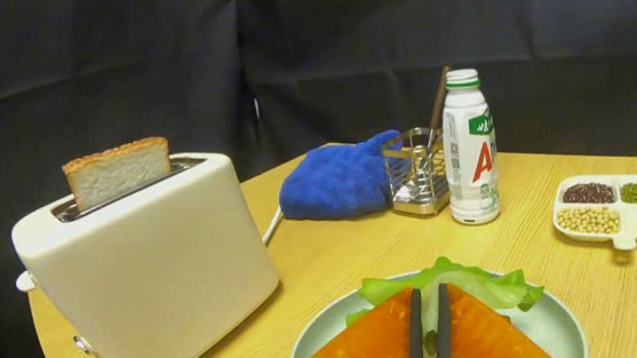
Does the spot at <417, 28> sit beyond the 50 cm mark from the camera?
Yes.
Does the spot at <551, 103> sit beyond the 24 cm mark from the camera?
Yes.
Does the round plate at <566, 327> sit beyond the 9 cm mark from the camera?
Yes.
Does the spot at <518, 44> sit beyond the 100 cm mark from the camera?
No.
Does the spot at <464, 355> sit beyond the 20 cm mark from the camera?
No.
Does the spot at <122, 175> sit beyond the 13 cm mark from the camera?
Yes.
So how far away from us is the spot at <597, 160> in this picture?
47.9 cm.
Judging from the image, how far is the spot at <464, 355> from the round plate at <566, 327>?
17.5 cm.
